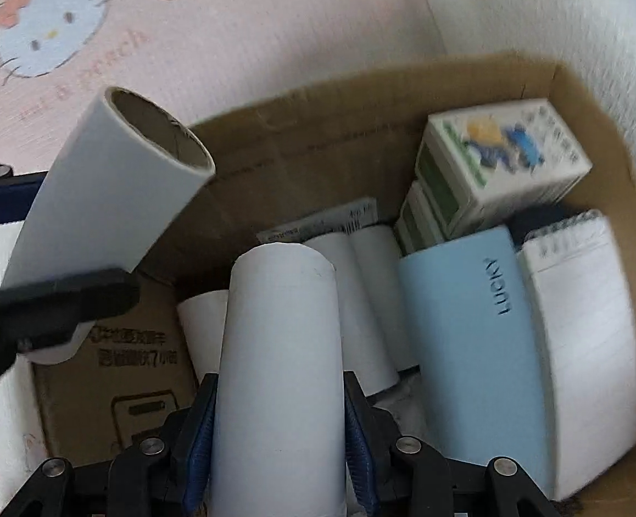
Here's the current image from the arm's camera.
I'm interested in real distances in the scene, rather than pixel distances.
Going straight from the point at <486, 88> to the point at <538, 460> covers 182 millimeters.
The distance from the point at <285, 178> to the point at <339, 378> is 110 millimeters.
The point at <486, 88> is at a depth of 142 millimeters.
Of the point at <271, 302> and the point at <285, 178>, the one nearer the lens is the point at <271, 302>.
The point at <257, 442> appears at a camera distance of 82 millimeters.
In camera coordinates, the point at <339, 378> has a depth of 104 millimeters.
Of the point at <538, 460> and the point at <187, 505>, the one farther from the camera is the point at <538, 460>.
